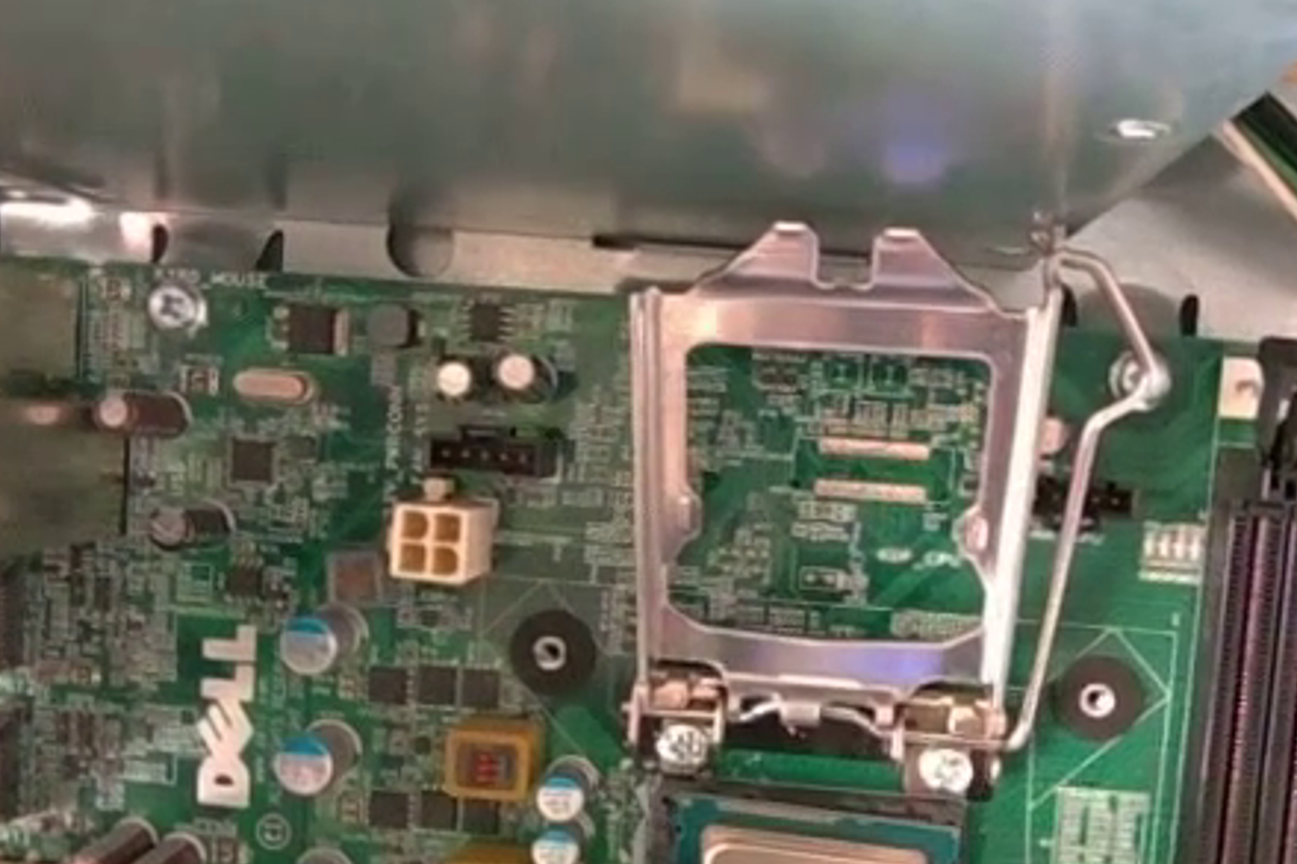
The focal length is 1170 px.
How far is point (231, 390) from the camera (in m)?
0.16
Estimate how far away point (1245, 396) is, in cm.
15.2
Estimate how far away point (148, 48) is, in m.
0.09
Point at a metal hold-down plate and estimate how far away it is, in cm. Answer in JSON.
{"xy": [708, 673], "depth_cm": 15.7}
